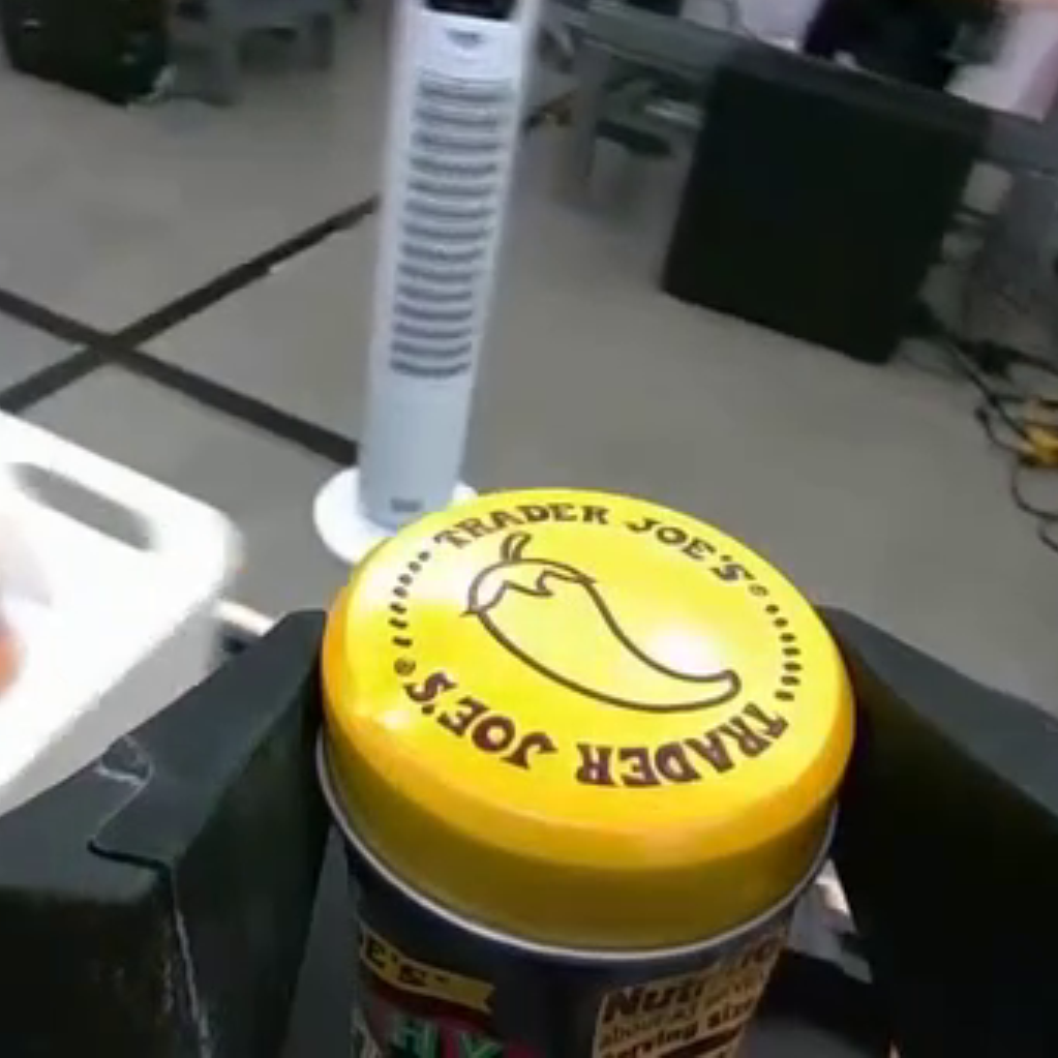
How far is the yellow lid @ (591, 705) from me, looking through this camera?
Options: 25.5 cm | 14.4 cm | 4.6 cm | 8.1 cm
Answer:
8.1 cm
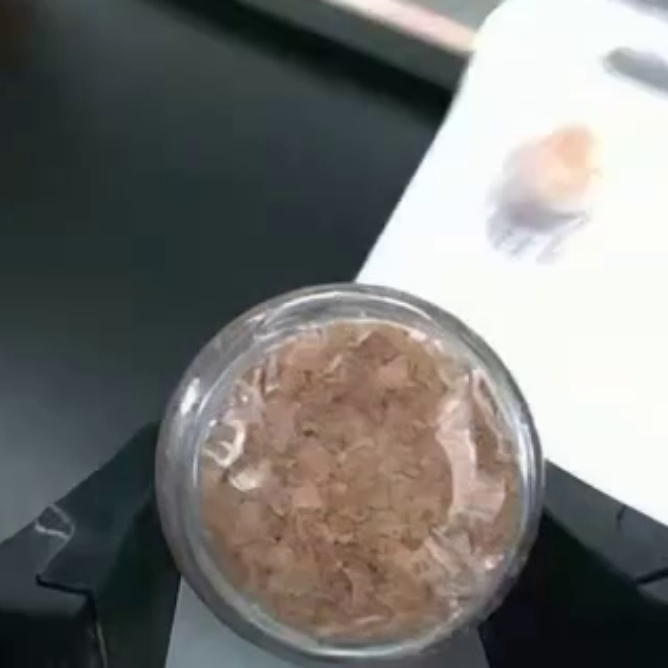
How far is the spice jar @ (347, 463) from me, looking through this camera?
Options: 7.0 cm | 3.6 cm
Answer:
7.0 cm
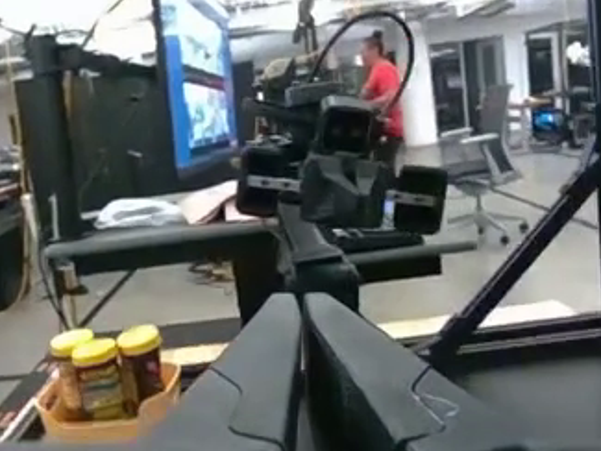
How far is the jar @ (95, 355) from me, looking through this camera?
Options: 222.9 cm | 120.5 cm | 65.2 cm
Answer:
65.2 cm
